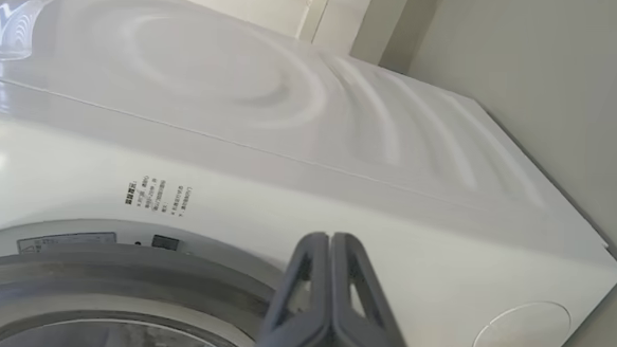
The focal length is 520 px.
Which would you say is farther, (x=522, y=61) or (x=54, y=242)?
(x=522, y=61)

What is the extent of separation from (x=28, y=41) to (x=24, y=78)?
6.6 cm

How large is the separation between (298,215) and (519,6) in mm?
605

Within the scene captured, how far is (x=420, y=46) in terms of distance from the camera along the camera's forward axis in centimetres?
111.1

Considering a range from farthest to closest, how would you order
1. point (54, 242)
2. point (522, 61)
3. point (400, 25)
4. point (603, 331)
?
point (400, 25)
point (522, 61)
point (603, 331)
point (54, 242)

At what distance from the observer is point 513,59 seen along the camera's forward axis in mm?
790

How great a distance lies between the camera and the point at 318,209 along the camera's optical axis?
397mm

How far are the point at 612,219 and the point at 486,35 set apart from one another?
43.8 cm

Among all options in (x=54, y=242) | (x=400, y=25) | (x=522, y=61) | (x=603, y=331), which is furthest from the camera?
(x=400, y=25)

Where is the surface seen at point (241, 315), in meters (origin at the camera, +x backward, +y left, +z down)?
(-0.391, 0.050, 0.107)

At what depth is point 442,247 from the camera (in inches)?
17.25

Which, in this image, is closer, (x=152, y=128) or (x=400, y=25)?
(x=152, y=128)

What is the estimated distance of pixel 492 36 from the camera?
858mm

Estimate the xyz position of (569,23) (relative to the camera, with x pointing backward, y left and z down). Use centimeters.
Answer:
(-68.8, -35.5, -20.3)

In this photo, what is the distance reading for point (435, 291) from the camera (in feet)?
1.510

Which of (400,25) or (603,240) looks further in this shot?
(400,25)

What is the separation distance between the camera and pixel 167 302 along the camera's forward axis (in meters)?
0.373

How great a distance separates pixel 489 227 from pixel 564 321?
0.156m

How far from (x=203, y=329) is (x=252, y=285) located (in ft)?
0.164

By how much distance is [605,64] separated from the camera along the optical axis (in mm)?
606

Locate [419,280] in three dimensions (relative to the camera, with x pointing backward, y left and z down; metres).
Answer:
(-0.450, -0.097, 0.093)

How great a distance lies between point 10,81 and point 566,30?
0.663m

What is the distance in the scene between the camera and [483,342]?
50.6 cm
